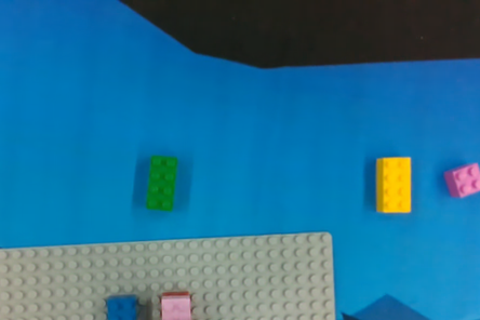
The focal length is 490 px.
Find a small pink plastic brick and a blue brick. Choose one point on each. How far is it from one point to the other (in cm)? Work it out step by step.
Small pink plastic brick: at (464, 177), depth ≈ 29.1 cm
Blue brick: at (120, 303), depth ≈ 27.7 cm
Offset across the image ≈ 21.5 cm
Depth offset = 29.1 − 27.7 = 1.4 cm
Straight-line distance = √(offset across the image² + depth offset²) = √(21.5² + 1.4²) = 21.5 cm
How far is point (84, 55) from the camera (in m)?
0.29
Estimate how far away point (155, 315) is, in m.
0.29
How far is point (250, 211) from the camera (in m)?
0.30
